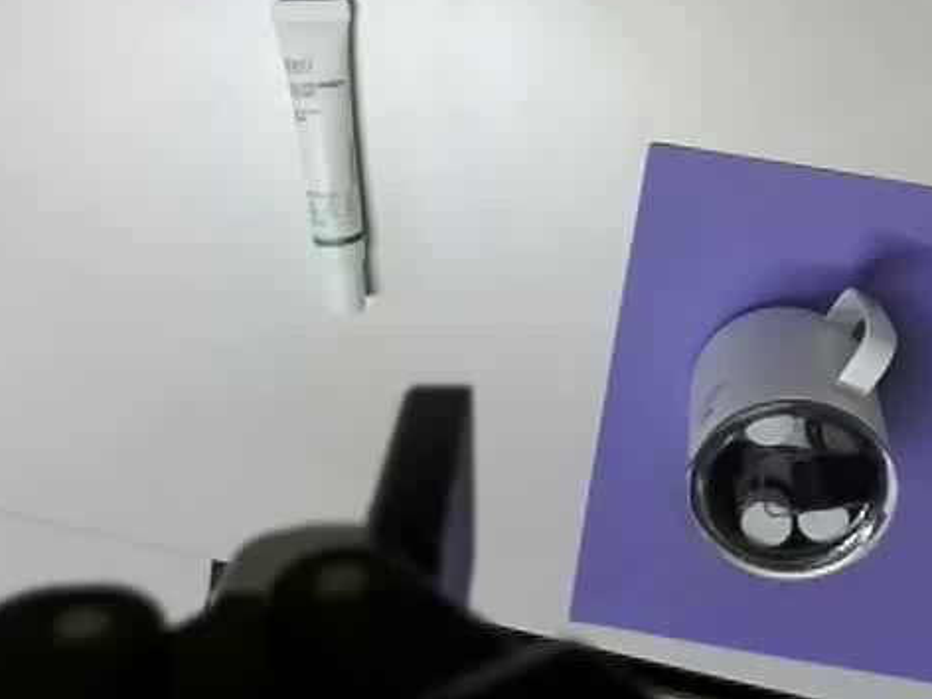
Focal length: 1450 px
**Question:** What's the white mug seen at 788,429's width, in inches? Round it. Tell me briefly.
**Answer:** For the white mug seen at 788,429, the width is 3 inches.

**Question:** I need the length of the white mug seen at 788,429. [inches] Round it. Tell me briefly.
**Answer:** Taking its longest dimension, the white mug seen at 788,429 measures about 5 inches.

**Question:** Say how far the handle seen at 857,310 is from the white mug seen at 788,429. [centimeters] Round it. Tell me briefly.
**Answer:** From the handle seen at 857,310 to the white mug seen at 788,429 it is 6 centimeters.

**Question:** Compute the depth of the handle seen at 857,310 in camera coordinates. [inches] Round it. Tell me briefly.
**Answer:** The estimated depth of the handle seen at 857,310 from the camera is 24 inches.

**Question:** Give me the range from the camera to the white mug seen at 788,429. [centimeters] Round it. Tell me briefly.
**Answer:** The depth of the white mug seen at 788,429 is 59 centimeters.

